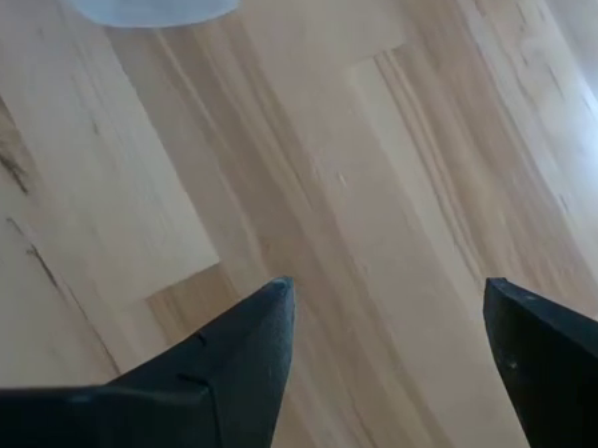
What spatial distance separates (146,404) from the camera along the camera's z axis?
0.154 feet

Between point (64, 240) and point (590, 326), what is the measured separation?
6.85 inches

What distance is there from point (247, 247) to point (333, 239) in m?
0.037

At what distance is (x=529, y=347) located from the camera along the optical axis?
0.259 feet

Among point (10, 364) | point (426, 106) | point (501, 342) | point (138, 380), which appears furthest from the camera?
point (426, 106)

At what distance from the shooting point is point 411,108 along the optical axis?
206 millimetres

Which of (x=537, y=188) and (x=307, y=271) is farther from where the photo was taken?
(x=537, y=188)

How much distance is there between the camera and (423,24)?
0.213 metres

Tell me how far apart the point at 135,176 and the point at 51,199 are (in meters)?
0.031

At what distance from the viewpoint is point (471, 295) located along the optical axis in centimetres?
20.1

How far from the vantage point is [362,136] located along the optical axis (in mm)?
200

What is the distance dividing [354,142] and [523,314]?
0.132 m

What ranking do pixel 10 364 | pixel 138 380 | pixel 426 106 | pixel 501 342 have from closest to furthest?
pixel 138 380 → pixel 501 342 → pixel 10 364 → pixel 426 106

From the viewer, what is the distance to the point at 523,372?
0.267 ft

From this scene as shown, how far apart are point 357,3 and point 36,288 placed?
0.185 meters

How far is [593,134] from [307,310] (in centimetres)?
18.8

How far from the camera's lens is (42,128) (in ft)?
0.584

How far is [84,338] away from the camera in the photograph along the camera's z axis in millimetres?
172

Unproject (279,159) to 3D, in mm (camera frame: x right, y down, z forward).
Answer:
(-8, -28, 192)

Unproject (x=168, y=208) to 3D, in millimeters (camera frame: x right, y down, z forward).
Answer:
(-52, -6, 182)

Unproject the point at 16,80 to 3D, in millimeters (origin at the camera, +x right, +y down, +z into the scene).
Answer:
(-107, -55, 178)

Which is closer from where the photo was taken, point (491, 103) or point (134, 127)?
point (134, 127)

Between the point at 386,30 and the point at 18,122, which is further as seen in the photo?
the point at 386,30
